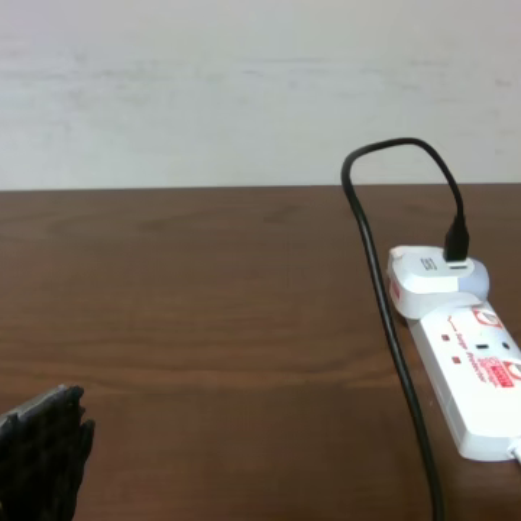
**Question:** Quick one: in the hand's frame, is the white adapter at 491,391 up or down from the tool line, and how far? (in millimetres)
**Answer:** 120 mm down

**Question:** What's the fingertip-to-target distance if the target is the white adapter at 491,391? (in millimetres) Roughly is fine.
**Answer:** around 225 mm

